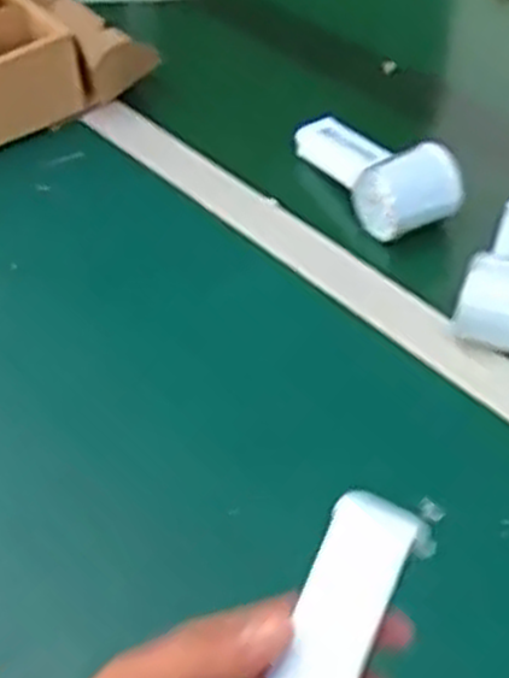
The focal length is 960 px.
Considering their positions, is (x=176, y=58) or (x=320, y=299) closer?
(x=320, y=299)

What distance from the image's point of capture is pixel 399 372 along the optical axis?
2.144 ft

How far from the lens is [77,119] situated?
854mm

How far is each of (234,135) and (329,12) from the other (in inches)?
10.97

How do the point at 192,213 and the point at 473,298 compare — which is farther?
the point at 192,213

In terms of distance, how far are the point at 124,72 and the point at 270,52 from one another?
3.137 ft

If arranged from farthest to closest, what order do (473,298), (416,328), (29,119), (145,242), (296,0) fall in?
1. (296,0)
2. (29,119)
3. (145,242)
4. (416,328)
5. (473,298)

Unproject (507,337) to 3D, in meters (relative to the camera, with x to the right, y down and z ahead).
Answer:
(0.156, 0.000, 0.604)

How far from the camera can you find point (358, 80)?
181.8cm

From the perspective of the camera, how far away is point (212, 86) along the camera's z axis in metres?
1.782

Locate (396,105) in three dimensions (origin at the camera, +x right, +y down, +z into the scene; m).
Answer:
(0.264, -0.437, 1.860)

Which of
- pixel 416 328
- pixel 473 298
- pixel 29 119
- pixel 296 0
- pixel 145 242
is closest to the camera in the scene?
pixel 473 298

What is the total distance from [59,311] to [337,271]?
0.206 meters

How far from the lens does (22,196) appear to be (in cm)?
78.3

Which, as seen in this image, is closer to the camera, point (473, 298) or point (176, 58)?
point (473, 298)

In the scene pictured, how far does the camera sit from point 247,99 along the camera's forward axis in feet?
5.951

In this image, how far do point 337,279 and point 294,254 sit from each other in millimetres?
39

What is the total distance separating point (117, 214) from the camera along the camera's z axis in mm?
756

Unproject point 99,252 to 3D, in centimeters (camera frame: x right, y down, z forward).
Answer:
(-12.0, -6.7, 73.7)

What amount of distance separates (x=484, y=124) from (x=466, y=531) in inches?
56.08

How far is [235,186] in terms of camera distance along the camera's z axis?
76.3 cm

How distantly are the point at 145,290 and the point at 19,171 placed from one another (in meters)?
0.189

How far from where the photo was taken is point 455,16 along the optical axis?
5.733 ft
